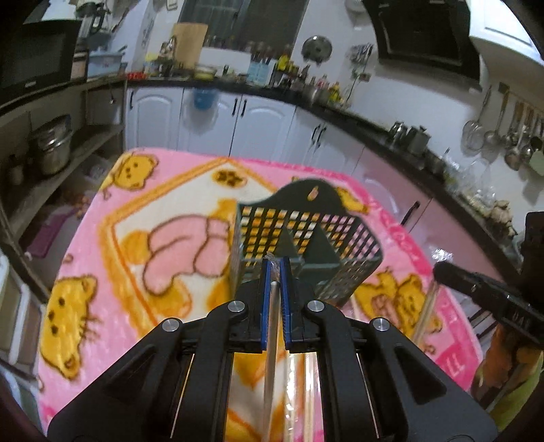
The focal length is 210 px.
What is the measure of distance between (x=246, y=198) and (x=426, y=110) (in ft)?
4.181

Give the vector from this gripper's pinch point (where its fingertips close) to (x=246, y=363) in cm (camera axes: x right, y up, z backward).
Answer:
(-2.9, -13.4, -6.6)

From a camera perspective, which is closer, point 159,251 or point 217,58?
point 159,251

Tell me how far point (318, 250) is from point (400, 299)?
231 mm

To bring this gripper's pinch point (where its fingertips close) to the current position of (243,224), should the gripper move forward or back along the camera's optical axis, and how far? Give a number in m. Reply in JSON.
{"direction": "forward", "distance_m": 0.124}

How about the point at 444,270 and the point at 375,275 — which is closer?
the point at 444,270

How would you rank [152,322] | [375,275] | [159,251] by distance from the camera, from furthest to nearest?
[375,275], [159,251], [152,322]

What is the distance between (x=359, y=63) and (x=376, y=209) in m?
1.676

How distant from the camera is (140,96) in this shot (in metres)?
1.052

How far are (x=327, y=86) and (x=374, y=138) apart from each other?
3.583 feet

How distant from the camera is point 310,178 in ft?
0.775

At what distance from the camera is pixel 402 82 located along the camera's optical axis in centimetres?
104.9

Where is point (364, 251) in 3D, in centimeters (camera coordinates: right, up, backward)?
(13.0, -4.8, -27.0)

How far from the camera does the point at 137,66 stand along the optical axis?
3.692 feet

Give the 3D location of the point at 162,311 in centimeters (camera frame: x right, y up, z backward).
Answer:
(-13.6, -11.8, -21.8)

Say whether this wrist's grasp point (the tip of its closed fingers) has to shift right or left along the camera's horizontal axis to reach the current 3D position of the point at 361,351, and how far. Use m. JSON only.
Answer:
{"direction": "right", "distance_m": 0.034}

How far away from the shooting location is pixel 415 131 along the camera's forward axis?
884 mm

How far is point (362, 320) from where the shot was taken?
0.912 ft

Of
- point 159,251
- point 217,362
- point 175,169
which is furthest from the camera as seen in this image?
point 175,169

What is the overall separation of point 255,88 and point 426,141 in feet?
3.790

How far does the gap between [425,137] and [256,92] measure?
1.124 metres

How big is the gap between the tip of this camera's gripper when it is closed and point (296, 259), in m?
0.079

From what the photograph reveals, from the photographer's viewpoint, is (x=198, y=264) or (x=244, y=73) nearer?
(x=198, y=264)

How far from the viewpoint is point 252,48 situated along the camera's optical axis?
147.5 centimetres

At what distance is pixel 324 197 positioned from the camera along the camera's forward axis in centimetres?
25.2

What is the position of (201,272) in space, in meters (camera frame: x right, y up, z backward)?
(-0.100, -0.081, -0.282)

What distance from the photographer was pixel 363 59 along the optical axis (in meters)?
1.353
